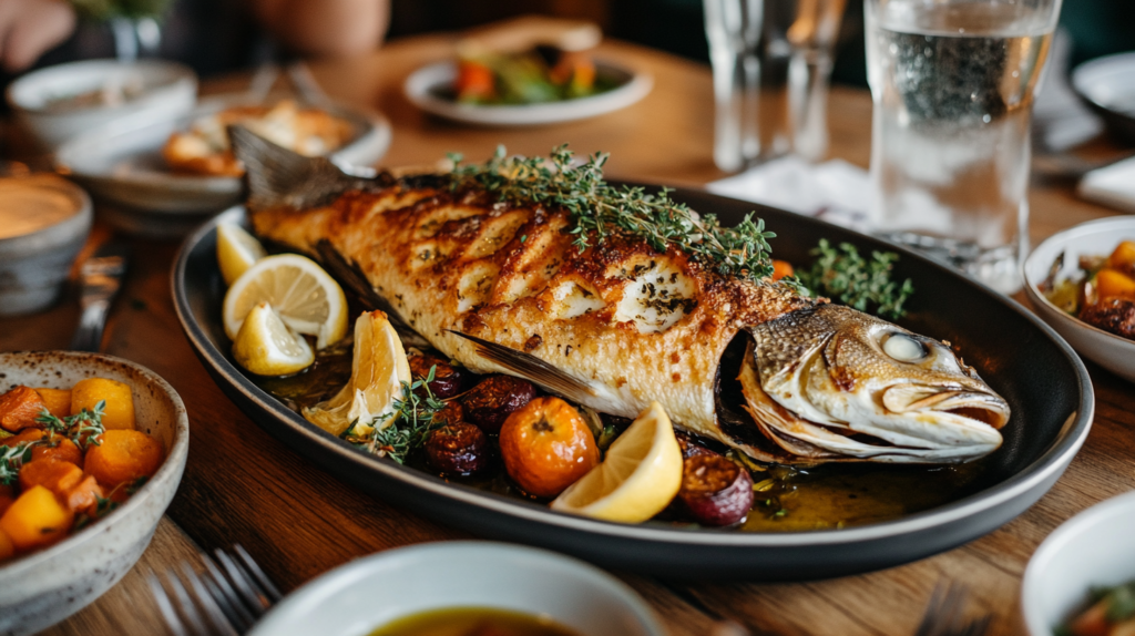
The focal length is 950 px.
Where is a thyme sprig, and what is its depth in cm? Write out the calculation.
Position in the image: (620, 209)
Edges: (450, 155), (769, 257)
Span in the image = √((769 − 450)² + (257 − 155)²) = 335 px
Actual span ≈ 17.0 cm
Depth = focal length × actual span / span in the image = 950 × 17.0 / 335 = 48.2 cm
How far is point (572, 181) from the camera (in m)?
0.498
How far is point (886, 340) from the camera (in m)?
0.425
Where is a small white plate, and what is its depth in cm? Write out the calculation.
Position in the image: (167, 192)
Edges: (62, 172), (389, 137)
Span in the image = √((389 − 62)² + (172 − 137)²) = 329 px
Actual span ≈ 23.3 cm
Depth = focal length × actual span / span in the image = 950 × 23.3 / 329 = 67.3 cm
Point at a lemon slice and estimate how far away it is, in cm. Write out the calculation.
Position in the image: (630, 474)
Edges: (584, 515), (673, 436)
Span in the image = √((673 − 584)² + (515 − 436)²) = 119 px
Actual span ≈ 4.6 cm
Depth = focal length × actual span / span in the image = 950 × 4.6 / 119 = 36.7 cm
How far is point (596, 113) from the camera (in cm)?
87.8
